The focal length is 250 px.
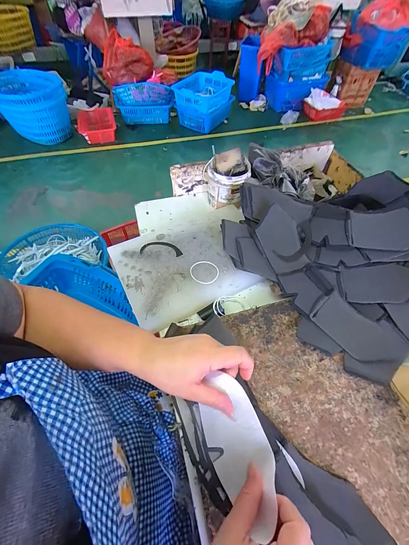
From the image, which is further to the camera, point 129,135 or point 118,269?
point 129,135

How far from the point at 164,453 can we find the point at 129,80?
2.38 m

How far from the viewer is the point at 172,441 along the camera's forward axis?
0.40 metres

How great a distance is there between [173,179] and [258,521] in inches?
22.99

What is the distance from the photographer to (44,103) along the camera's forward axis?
182.2 centimetres

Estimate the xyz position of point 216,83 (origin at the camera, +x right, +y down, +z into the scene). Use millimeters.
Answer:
(108, -1688, 2193)

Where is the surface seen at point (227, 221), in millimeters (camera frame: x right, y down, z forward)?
(44, -96, 466)

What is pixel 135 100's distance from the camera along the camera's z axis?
200.5 cm

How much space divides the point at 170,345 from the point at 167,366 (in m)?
0.03

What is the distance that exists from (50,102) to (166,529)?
8.120 ft

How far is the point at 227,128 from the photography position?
2.29 metres

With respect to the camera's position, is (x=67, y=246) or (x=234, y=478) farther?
(x=67, y=246)

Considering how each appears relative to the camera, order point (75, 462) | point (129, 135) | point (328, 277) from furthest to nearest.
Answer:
point (129, 135) → point (328, 277) → point (75, 462)

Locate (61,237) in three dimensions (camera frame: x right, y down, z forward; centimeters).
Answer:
(-80.8, -19.6, 138.7)

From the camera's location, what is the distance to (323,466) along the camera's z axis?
29.9 centimetres

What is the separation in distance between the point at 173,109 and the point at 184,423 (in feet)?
8.47

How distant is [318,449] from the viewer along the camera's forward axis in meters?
0.31

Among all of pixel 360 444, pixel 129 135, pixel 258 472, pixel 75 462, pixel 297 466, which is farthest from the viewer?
pixel 129 135

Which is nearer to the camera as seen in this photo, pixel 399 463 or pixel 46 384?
pixel 46 384

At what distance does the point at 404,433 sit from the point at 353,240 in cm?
28.9

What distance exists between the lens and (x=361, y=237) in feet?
1.42

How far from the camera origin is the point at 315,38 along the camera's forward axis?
200.4 centimetres

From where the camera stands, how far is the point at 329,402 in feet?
1.12
